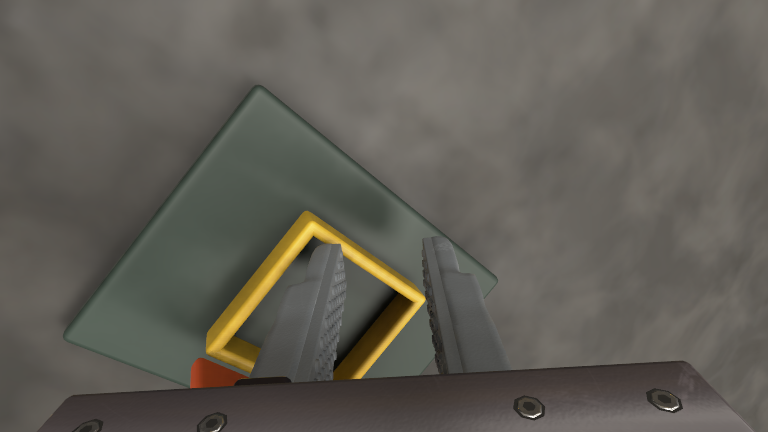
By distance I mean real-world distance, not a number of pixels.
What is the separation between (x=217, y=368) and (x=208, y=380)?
0.034 feet

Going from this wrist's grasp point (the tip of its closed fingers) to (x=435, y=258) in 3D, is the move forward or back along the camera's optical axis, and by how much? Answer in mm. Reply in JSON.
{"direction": "back", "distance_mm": 21}

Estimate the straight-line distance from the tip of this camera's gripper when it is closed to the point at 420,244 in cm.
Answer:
3.4

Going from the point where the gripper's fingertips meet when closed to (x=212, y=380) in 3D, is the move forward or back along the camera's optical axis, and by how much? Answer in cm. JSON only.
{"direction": "back", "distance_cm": 1.8}

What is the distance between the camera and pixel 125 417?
0.070 m

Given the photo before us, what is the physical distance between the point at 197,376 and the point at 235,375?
0.056 feet

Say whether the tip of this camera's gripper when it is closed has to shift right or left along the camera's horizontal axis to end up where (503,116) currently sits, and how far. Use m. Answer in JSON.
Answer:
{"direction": "right", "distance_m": 0.056}

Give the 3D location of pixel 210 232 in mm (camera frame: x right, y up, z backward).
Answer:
(-66, -6, -159)

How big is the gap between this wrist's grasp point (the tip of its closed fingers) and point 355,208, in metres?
0.027

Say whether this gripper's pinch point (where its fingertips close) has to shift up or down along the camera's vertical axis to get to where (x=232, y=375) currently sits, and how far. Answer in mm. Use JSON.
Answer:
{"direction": "down", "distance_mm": 41}

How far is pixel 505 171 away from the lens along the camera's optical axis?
20.7 cm

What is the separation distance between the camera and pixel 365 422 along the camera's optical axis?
65mm

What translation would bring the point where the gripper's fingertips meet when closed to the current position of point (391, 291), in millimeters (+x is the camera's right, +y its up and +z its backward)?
(4, -17, -33)

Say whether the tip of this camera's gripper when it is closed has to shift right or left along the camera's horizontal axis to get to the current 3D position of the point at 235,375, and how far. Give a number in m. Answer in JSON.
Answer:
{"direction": "left", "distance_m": 0.055}

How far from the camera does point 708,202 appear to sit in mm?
267

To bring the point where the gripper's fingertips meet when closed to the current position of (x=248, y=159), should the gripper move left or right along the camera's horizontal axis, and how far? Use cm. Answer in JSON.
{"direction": "left", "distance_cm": 5.0}

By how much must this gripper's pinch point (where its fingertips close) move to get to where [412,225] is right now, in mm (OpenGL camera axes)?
(13, 14, -25)

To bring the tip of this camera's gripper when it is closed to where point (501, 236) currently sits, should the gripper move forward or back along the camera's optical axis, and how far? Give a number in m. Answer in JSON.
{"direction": "forward", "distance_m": 0.057}

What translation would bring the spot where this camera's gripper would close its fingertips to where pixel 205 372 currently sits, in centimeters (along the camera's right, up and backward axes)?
(-6.2, -3.6, 1.6)
